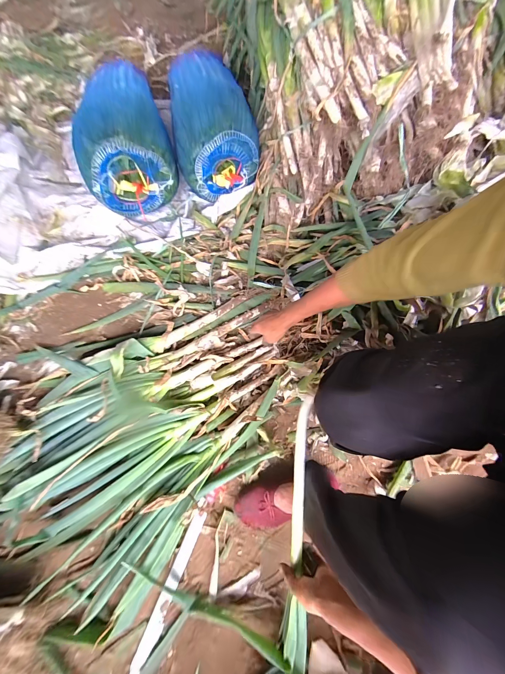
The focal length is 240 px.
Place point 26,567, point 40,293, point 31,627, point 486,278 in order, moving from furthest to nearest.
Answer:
point 40,293 > point 26,567 > point 31,627 > point 486,278

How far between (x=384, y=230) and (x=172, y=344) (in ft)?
2.275

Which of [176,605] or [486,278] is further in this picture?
[176,605]

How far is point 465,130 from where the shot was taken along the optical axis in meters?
0.611

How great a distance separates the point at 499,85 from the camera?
2.147ft

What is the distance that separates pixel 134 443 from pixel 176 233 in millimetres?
633

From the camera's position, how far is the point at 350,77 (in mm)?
601

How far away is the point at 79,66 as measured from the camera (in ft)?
3.770

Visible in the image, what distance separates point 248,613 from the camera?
53.6cm

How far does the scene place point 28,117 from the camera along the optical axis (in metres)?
1.019

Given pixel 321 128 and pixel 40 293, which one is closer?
pixel 321 128

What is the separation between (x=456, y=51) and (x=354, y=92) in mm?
248

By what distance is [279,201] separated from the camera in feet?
2.475

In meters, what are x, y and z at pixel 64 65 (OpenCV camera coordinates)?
(-0.882, -1.271, 1.149)

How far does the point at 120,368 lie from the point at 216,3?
7.456ft

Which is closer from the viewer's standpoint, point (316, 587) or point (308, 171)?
point (316, 587)

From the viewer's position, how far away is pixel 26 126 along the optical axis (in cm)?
100.7

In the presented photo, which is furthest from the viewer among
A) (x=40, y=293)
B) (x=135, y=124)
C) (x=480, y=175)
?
(x=40, y=293)

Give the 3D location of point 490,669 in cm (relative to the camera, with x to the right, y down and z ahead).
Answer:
(15.6, 21.7, 16.0)

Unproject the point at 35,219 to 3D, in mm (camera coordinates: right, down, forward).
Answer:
(-767, -415, 867)

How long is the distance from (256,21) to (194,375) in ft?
3.519

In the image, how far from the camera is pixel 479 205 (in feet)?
0.748

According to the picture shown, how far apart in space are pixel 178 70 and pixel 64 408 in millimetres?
1236
